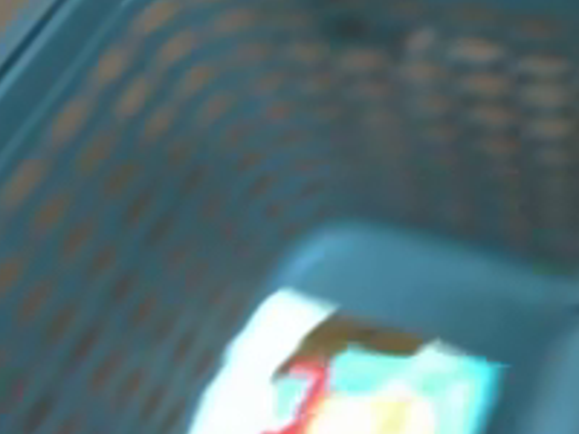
How far into the scene is the surface at 82,128, counting from the camera? Use centimeters.
roughly 47.6 centimeters
camera to the surface at 487,279 distance pls
Use centimeters.
roughly 58.1 centimeters
Tell me how much more distant the surface at 221,354 is than the surface at 389,70. Use centimeters.
roughly 11.1 centimeters
Between the surface at 487,279 and the surface at 389,70, how far is it? Use centimeters.
roughly 16.3 centimeters
The surface at 554,305 is how far from the camera? Use centimeters.
roughly 55.5 centimeters
Need depth of the surface at 230,76 from the camera. Use centimeters.
roughly 53.6 centimeters
What's the z-distance of the surface at 427,169 from the camera? Use centimeters.
roughly 54.5 centimeters
